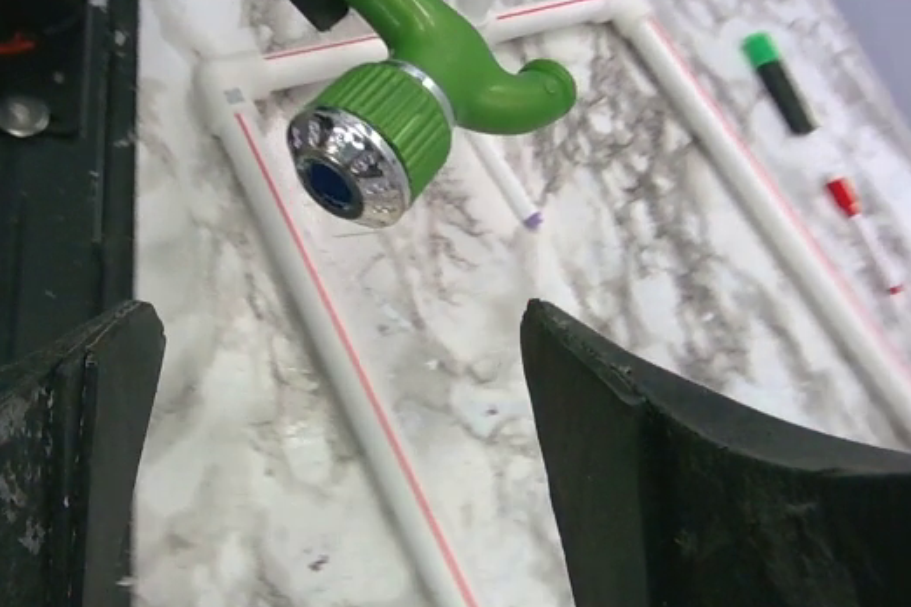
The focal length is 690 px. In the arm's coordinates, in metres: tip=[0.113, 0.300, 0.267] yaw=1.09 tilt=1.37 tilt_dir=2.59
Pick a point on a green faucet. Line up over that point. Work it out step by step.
Green faucet: pixel (372, 138)
Where the gripper would land: (220, 485)
Error right in the picture ≈ 0.006 m
Error up in the picture ≈ 0.043 m
Picture right, in the arm's axes = (cos(yaw), sin(yaw)) = (cos(1.09), sin(1.09)) = (0.462, 0.887)
Picture up, in the arm's axes = (-sin(yaw), cos(yaw)) = (-0.887, 0.462)
Move = error right · picture right + error up · picture up = 0.006 · (0.462, 0.887) + 0.043 · (-0.887, 0.462) = (-0.035, 0.025) m
Goal = tip + move = (0.113, 0.300) + (-0.035, 0.025) = (0.078, 0.325) m
Distance to move = √((-0.035)² + 0.025²) = 0.043 m
Already lined up (within 0.02 m)? 0.043 ≥ 0.02, so no
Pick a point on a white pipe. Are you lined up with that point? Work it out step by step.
White pipe: pixel (229, 112)
Where the gripper would land: (220, 485)
Error right in the picture ≈ -0.017 m
Error up in the picture ≈ 0.217 m
Picture right, in the arm's axes = (cos(yaw), sin(yaw)) = (cos(1.09), sin(1.09)) = (0.462, 0.887)
Picture up, in the arm's axes = (-sin(yaw), cos(yaw)) = (-0.887, 0.462)
Move = error right · picture right + error up · picture up = -0.017 · (0.462, 0.887) + 0.217 · (-0.887, 0.462) = (-0.200, 0.085) m
Goal = tip + move = (0.113, 0.300) + (-0.200, 0.085) = (-0.087, 0.385) m
Distance to move = √((-0.200)² + 0.085²) = 0.217 m
Lined up (within 0.02 m)? 0.217 ≥ 0.02, so no
